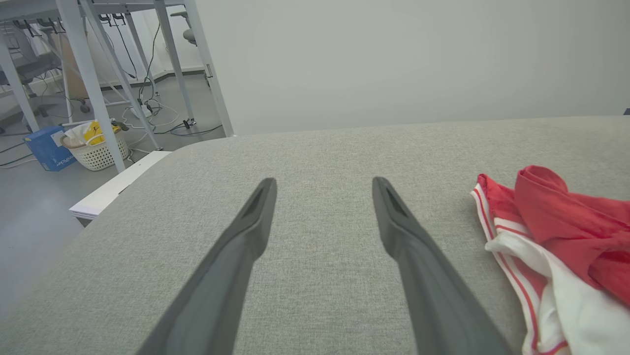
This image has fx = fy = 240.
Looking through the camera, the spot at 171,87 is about 96 in away.
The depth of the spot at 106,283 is 9 in.
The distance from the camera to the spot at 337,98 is 26 in.
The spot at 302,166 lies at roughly 14 in from the camera.
